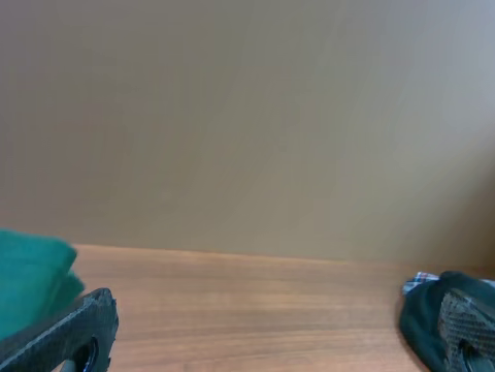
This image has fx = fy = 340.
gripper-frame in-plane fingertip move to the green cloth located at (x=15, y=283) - Left 11.2 inches, then down 7.0 inches
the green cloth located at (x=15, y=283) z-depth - 14.0 inches
